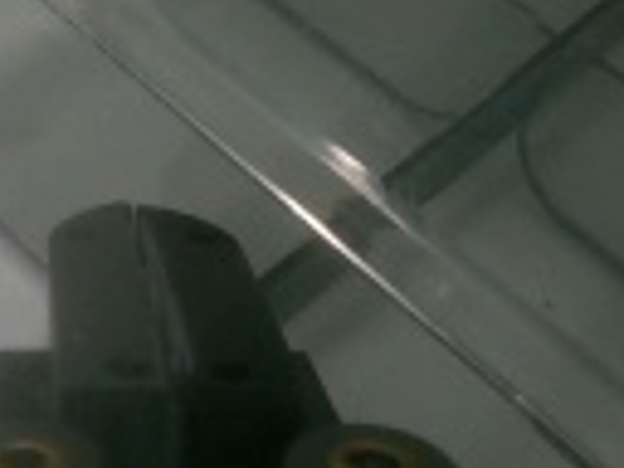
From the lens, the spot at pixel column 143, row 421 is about 7.4 cm away.
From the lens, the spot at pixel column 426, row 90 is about 17.4 cm away.
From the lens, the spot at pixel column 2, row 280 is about 11.7 cm away.
